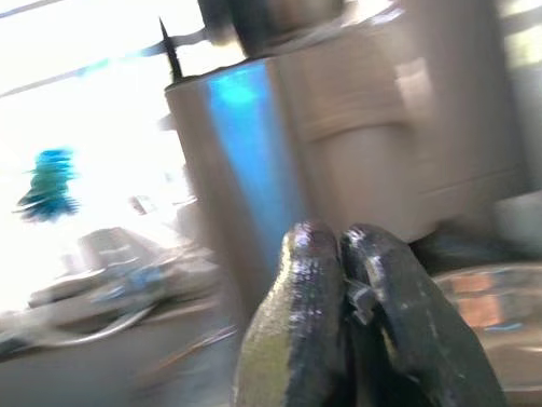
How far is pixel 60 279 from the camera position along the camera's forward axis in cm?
60.9

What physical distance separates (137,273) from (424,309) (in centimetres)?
47.2

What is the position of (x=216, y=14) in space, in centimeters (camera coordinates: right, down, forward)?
(-5.8, -20.1, 46.3)

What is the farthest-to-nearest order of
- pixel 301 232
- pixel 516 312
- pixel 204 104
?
pixel 204 104
pixel 516 312
pixel 301 232

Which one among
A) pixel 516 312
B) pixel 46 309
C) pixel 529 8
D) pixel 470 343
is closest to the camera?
pixel 470 343

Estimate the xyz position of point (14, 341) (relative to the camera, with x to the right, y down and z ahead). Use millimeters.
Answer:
(-354, 191, 610)

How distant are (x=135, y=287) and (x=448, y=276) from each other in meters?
0.352

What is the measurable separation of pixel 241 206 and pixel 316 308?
0.257 m

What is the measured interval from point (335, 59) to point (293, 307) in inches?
17.13

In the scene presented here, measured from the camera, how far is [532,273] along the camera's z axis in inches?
10.45

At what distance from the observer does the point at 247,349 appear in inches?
2.42

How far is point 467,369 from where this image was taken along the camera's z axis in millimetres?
57

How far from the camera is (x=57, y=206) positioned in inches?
18.34

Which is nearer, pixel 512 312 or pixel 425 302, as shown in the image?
pixel 425 302

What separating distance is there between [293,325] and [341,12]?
1.545ft

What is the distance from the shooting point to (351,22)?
470mm

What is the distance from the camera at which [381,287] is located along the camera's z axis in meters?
0.067

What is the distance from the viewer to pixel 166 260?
569 millimetres

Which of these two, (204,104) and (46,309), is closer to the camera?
(204,104)

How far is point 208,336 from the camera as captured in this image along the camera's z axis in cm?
46.1

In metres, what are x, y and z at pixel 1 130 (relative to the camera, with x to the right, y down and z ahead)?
(-0.400, -0.109, 0.662)

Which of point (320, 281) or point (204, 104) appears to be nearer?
point (320, 281)

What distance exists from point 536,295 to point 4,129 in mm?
712
